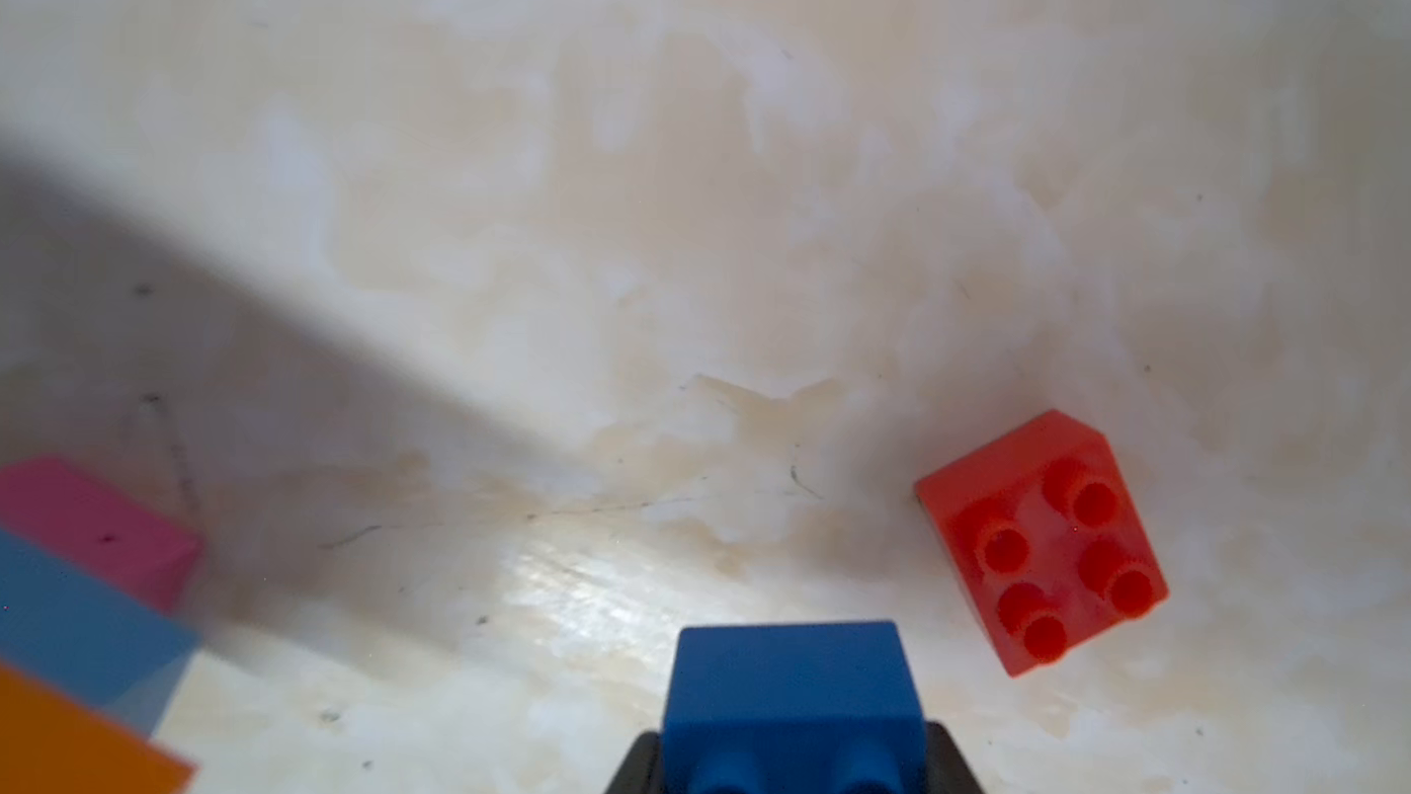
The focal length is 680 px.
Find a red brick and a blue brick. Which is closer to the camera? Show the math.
Red brick: at (1043, 545), depth ≈ 11.8 cm
Blue brick: at (794, 690), depth ≈ 8.8 cm
Compare the depths: 8.8 < 11.8
Answer: blue brick
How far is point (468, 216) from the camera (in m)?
0.124
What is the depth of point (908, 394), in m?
0.132
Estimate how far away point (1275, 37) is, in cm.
12.7
